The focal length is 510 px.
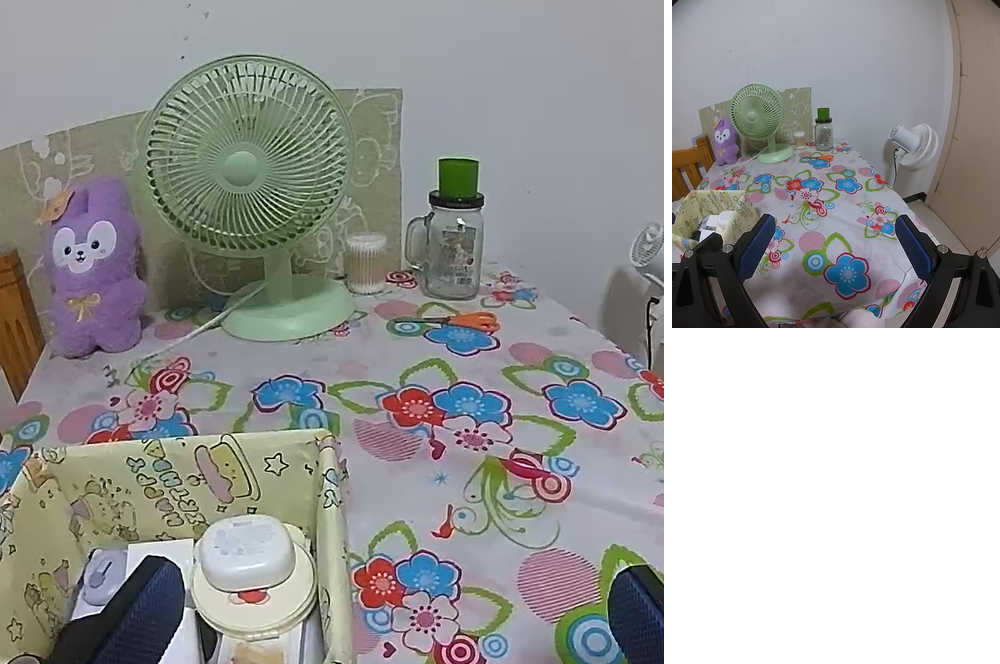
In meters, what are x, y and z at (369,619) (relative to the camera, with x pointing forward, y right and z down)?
(0.268, 0.019, 0.169)

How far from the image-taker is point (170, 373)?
54.2cm

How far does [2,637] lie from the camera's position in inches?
7.46

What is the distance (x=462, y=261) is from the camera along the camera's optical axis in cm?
65.4

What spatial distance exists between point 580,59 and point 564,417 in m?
0.63

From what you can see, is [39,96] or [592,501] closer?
[592,501]

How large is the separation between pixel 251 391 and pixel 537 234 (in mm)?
586

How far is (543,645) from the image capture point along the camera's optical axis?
0.24m

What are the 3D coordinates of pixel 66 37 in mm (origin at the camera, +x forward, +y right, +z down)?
(528, -356, -400)

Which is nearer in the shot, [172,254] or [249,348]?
[249,348]

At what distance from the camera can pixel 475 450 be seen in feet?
1.31

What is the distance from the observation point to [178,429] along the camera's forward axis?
457 millimetres

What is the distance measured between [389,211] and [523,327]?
27.9 centimetres

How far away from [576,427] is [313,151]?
0.36m

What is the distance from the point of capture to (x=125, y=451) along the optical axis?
0.918 ft

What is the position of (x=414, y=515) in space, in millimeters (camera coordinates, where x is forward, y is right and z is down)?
(342, 57, 129)

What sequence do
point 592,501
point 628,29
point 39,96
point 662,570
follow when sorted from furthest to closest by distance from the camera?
point 628,29
point 39,96
point 592,501
point 662,570

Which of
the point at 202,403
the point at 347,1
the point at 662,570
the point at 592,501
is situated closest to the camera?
the point at 662,570

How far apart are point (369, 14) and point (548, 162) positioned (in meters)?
0.38

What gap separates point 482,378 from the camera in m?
0.50

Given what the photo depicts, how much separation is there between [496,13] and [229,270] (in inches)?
21.95

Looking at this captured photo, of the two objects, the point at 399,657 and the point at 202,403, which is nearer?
the point at 399,657

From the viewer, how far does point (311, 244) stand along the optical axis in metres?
0.75
